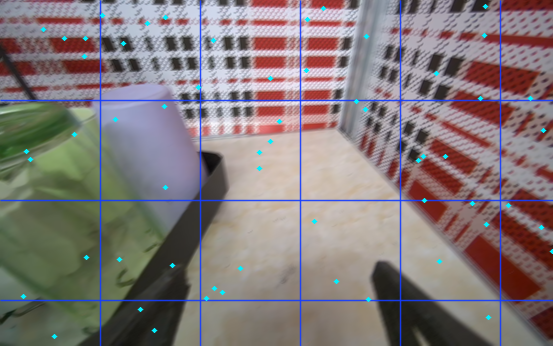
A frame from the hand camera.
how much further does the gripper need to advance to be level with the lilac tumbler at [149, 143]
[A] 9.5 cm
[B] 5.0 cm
[A] 9.5 cm
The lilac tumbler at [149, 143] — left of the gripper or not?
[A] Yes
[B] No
[A] Yes
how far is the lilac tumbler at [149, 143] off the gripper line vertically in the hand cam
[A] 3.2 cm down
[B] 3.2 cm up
[B] 3.2 cm up
